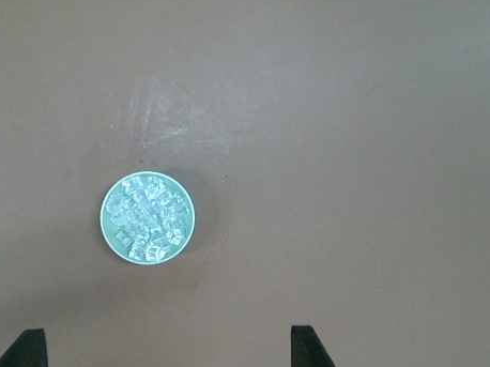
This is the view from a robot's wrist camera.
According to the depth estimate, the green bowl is 60.5 centimeters from the camera.
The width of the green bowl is 13.3 centimeters.
